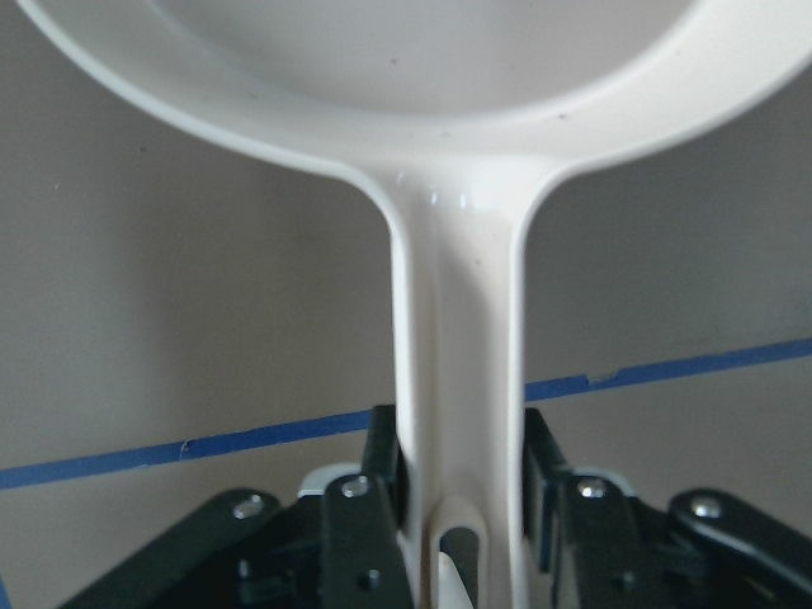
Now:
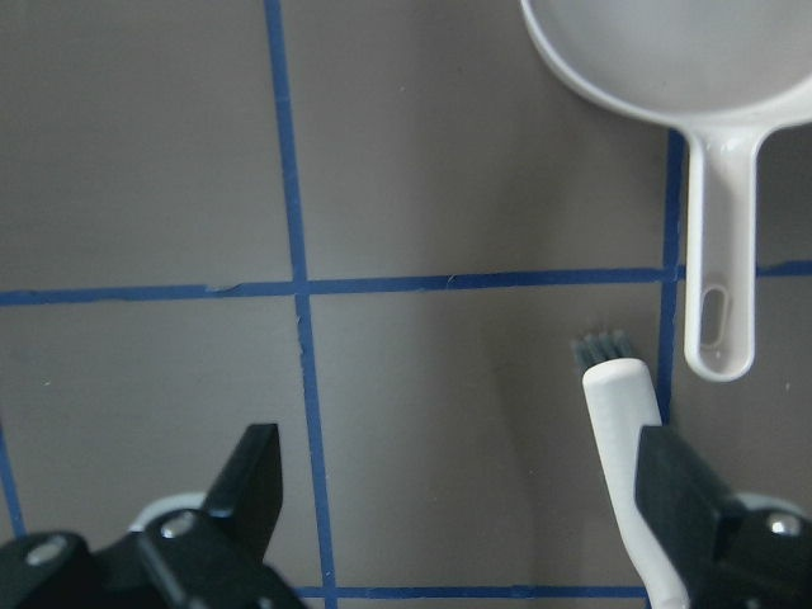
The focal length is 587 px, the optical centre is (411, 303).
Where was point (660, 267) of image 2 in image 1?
hidden
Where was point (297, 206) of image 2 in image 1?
out of view
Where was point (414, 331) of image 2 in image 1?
[139, 524]
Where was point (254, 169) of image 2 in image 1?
out of view
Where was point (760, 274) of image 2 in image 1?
[588, 389]
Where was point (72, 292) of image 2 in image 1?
out of view
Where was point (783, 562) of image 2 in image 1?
on the gripper
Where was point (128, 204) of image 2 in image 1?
out of view
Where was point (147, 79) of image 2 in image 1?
out of view
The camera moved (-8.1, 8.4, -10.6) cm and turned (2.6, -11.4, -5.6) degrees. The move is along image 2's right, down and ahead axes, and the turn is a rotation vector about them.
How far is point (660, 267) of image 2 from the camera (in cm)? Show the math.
Match in image 1: hidden, so can't triangulate
Depth ≈ 37.2 cm
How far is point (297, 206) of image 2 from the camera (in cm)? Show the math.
Match in image 1: out of view, so can't triangulate
Depth ≈ 36.9 cm
